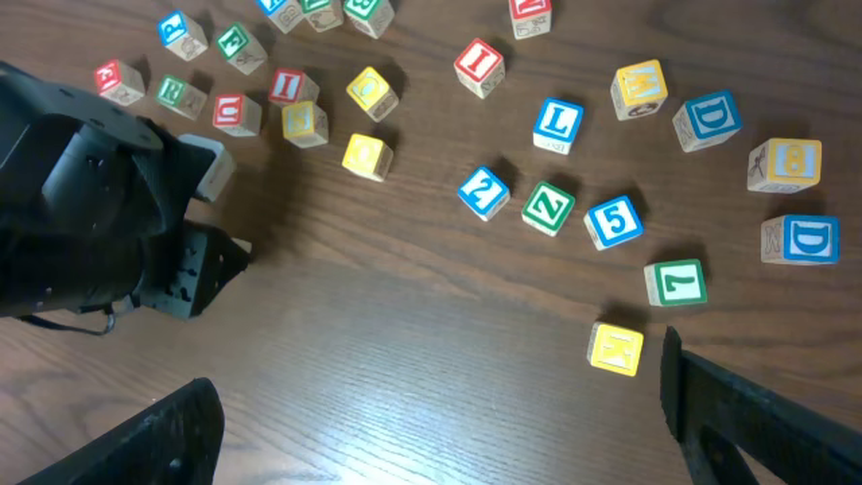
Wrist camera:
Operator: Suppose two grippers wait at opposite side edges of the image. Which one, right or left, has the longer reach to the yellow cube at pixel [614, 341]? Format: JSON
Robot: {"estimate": "left"}
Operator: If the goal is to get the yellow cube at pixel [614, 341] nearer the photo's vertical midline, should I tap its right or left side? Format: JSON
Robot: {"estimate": "right"}
